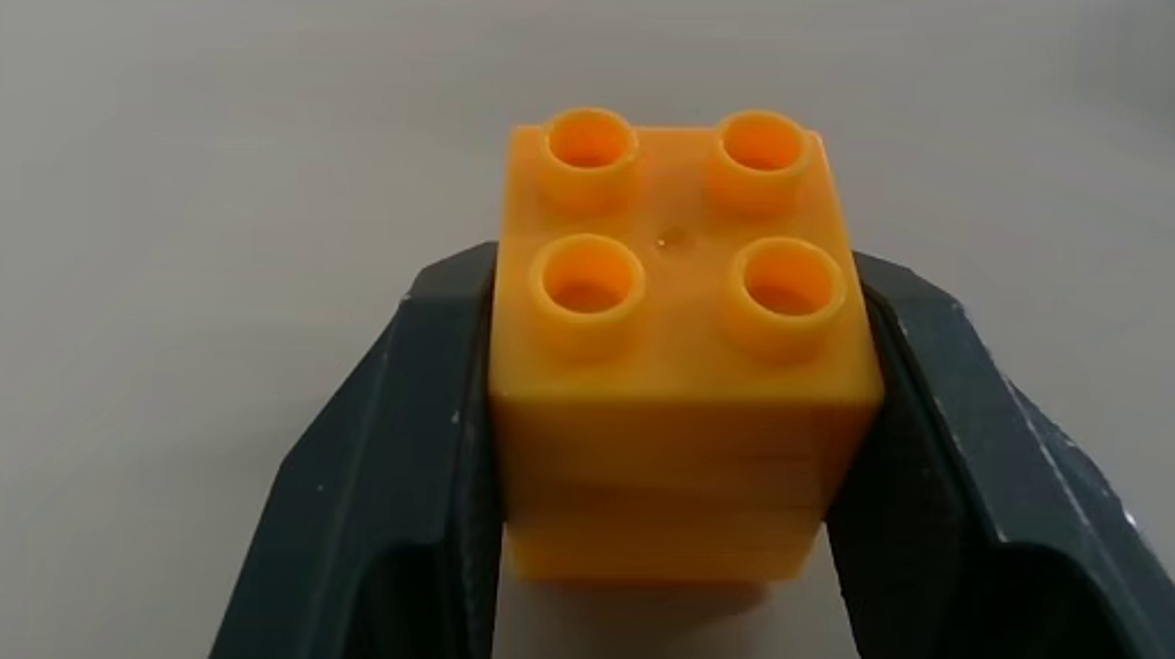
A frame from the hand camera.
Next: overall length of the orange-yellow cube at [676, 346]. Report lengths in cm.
Probably 4.8 cm.
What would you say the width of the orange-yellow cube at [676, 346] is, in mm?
I'd say 31 mm.
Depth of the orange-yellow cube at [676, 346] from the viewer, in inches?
Estimated at 2.8 in.
